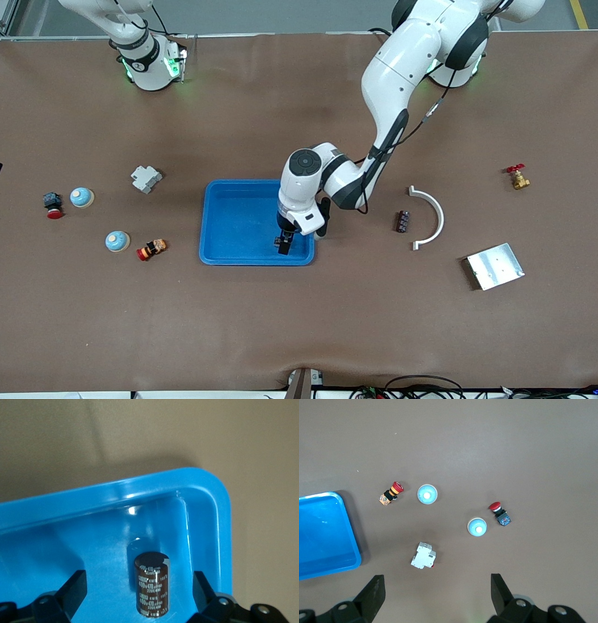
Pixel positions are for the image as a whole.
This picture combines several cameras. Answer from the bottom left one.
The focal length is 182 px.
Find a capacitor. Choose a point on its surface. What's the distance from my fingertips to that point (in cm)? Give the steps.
Where the fingertips would meet: at (139, 581), depth ≈ 16.4 cm
Capacitor: at (152, 585), depth ≈ 13.8 cm
Forward = object depth - fingertip depth = 13.8 - 16.4 = -2.6 cm
Right of the fingertips ≈ 1.2 cm
Down from the fingertips ≈ -0.6 cm
Total distance = sqrt(forward^2 + right^2 + down^2) = sqrt((-2.6)^2 + 1.2^2 + (-0.6)^2) = 2.9 cm
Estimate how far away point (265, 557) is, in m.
0.208
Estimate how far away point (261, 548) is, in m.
0.203
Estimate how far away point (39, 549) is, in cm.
13.6
